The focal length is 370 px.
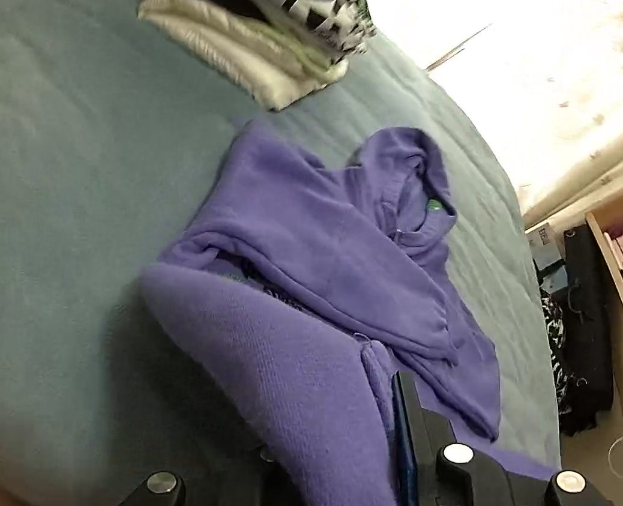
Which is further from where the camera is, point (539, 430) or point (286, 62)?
point (539, 430)

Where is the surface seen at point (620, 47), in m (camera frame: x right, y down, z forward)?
(1.111, -0.835, 0.862)

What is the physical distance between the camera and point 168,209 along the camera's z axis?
29.8 cm

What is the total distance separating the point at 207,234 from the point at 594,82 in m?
1.50

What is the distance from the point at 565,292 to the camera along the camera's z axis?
3.834 ft

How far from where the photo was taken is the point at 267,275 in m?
0.31

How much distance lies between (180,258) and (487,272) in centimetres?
65.4

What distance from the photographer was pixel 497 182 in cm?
112.5

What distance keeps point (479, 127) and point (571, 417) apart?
119.8 cm

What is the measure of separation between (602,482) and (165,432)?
56.58 inches

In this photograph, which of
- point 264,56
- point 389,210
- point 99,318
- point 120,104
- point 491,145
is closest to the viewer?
point 99,318

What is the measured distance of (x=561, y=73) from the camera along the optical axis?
104.2cm

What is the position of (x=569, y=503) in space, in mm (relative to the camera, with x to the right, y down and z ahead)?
(47, 46, 44)

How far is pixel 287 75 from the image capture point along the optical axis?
1.496ft

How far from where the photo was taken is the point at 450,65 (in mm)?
1214

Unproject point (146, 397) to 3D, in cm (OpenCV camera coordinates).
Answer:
(-11.1, 9.1, 21.3)

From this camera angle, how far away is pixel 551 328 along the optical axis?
108.8 centimetres

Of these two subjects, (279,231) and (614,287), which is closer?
(279,231)

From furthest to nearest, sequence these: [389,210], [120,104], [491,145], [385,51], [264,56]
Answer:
1. [491,145]
2. [385,51]
3. [389,210]
4. [264,56]
5. [120,104]

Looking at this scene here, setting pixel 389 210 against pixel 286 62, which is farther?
pixel 389 210

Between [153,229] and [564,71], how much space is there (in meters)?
1.47

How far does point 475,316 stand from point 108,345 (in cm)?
57.3

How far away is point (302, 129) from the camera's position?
50.1cm
